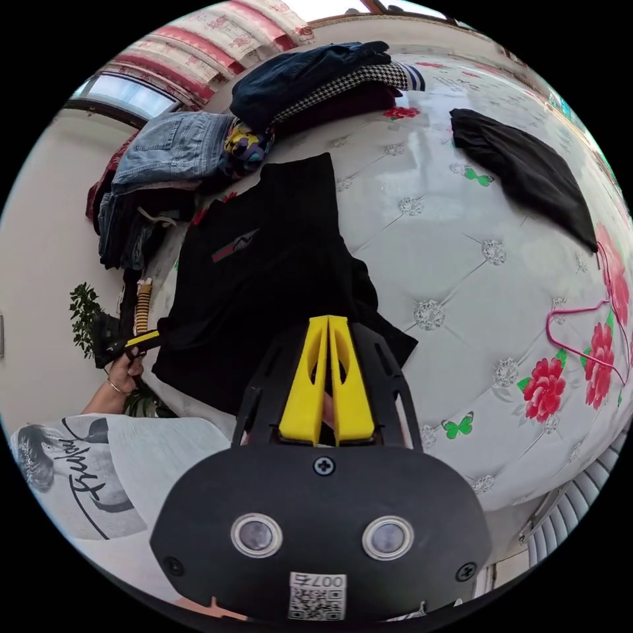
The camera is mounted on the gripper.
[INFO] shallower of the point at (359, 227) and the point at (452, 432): the point at (452, 432)
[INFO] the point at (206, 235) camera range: 0.481 m
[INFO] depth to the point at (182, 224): 0.656 m
